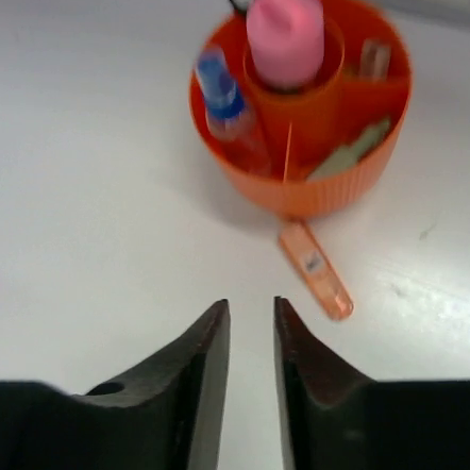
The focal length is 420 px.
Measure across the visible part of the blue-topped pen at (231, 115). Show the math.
Physical size ≈ 3.0 cm
Opposite edges: (207, 128), (250, 106)
Apparent size = √((250 − 207)² + (128 − 106)²) = 48 px
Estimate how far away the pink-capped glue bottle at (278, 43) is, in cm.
23.0
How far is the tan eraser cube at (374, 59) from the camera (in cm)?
29.6
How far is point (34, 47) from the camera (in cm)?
44.9
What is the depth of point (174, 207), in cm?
37.7
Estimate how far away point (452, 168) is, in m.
0.346
